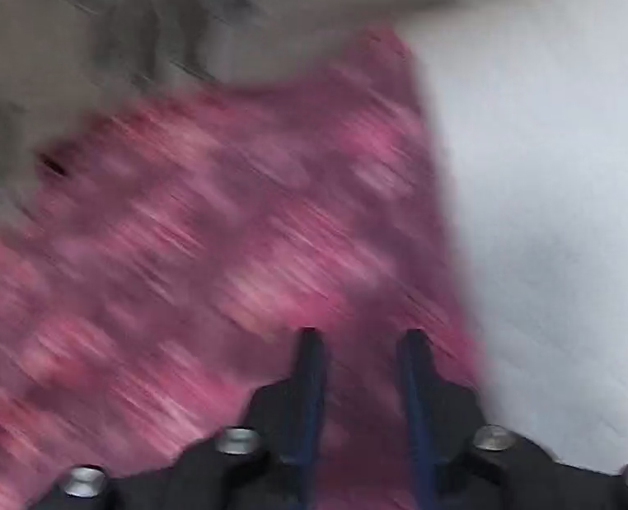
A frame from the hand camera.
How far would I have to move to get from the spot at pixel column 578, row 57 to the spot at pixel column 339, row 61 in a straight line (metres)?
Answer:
0.136
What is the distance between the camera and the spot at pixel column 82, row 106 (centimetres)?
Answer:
36.5
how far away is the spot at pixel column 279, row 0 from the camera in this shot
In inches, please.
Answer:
11.3
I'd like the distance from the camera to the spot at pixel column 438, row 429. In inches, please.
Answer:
3.4
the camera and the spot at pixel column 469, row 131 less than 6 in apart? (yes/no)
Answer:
no
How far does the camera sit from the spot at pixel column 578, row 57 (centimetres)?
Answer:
21.7
